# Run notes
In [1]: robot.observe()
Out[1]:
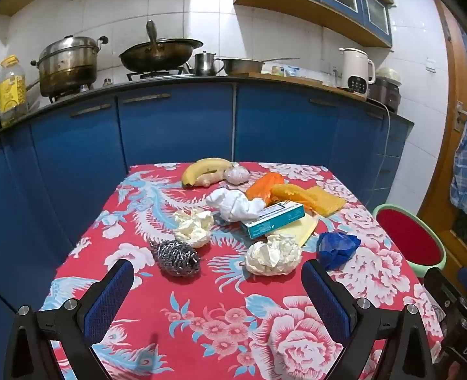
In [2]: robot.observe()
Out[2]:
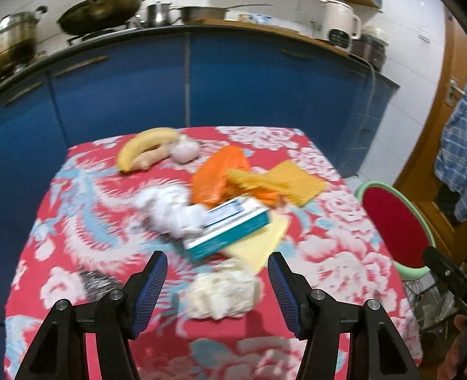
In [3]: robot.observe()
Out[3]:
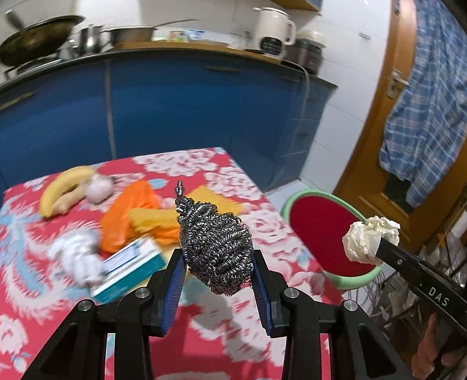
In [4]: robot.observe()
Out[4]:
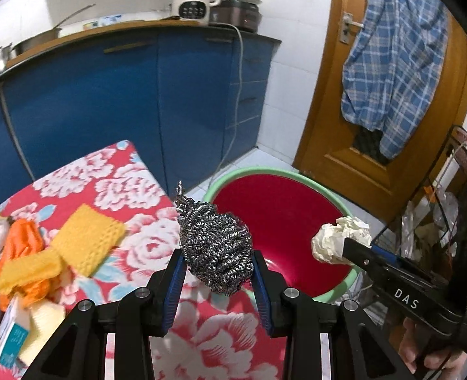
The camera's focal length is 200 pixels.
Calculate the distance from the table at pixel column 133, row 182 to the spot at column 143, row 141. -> 421 mm
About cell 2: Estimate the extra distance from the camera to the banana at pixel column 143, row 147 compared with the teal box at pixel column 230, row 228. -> 140 mm
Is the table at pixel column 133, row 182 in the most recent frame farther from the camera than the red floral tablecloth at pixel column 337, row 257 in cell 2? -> Yes
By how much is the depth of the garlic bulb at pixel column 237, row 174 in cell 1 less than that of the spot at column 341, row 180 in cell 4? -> 654 mm
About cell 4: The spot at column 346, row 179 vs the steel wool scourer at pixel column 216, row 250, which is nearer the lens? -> The steel wool scourer at pixel column 216, row 250
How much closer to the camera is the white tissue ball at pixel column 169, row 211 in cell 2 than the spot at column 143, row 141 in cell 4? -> 437 mm
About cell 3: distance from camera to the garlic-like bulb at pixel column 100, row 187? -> 271 mm
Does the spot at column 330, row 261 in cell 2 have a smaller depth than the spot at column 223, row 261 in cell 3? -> No
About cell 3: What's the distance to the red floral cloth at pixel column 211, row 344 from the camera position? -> 160 mm
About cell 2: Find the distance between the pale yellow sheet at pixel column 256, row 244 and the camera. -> 208 mm
